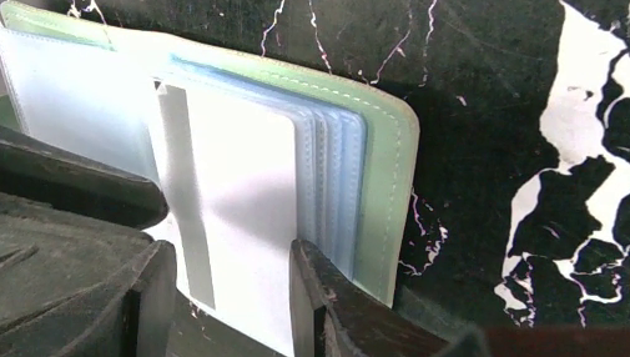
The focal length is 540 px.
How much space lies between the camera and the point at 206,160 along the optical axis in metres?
0.158

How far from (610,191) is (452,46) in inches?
1.63

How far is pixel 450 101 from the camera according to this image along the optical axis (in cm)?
11.9

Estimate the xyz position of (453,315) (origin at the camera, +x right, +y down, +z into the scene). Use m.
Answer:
(0.036, 0.036, 0.147)

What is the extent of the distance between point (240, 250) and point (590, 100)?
104 millimetres

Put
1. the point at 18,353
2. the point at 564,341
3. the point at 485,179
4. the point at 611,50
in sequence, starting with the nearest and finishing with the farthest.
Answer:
the point at 564,341 < the point at 18,353 < the point at 611,50 < the point at 485,179

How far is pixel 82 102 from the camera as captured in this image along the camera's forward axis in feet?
0.595

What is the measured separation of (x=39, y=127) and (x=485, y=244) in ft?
0.546

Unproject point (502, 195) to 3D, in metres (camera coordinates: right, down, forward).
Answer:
(0.041, 0.004, 0.123)

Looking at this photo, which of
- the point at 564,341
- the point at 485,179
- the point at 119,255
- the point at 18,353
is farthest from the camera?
the point at 119,255

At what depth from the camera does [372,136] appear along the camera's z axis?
13.1cm

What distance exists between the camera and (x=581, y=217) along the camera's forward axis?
0.380 ft

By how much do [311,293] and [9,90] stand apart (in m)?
0.161

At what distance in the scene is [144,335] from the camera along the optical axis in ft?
0.338

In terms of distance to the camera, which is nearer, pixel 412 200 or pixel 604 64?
pixel 604 64

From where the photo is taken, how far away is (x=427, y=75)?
0.120m

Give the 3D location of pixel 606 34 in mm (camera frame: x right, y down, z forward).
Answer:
(50, -25, 98)

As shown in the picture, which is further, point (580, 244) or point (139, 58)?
point (139, 58)

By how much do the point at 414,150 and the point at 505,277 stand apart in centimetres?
3.8

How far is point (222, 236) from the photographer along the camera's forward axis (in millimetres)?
170

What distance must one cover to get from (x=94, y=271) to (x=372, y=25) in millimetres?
99

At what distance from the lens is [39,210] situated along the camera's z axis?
5.42 inches

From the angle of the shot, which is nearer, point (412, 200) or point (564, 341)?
point (564, 341)
